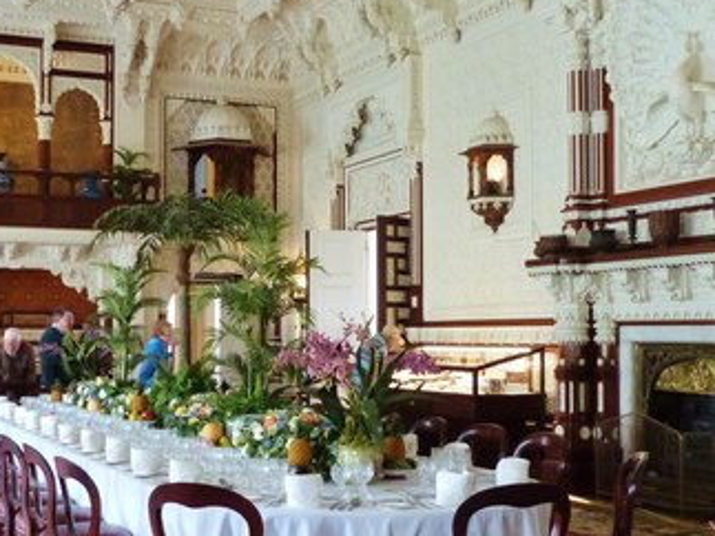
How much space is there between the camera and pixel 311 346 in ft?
15.5

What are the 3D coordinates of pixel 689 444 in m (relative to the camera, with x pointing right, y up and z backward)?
(2.61, -1.40, -8.61)

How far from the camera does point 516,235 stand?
36.1ft

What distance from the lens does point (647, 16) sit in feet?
30.4

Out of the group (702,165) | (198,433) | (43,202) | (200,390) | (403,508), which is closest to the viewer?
(403,508)

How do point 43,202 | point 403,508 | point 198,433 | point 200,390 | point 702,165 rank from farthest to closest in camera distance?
point 43,202 → point 702,165 → point 200,390 → point 198,433 → point 403,508

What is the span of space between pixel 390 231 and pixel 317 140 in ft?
10.1

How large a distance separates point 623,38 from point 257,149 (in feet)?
23.2

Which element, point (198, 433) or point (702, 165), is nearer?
point (198, 433)

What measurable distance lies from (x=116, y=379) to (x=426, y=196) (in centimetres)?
515

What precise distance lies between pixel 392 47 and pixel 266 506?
9429 millimetres

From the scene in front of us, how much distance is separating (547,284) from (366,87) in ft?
16.5

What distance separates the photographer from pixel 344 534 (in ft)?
13.5

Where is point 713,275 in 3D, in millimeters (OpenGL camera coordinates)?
(2695, -65, -8353)

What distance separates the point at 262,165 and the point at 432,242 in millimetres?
4262

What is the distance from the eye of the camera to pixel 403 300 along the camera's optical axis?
41.9 ft

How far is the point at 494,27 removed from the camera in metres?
11.4

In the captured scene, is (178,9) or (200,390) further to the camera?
(178,9)

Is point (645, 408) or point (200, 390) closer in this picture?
point (200, 390)

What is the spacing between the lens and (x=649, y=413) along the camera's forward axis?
925 centimetres

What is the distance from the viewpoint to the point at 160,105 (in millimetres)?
15157

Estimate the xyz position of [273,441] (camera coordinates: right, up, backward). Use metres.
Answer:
(-0.40, -0.84, -5.00)

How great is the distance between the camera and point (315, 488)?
166 inches
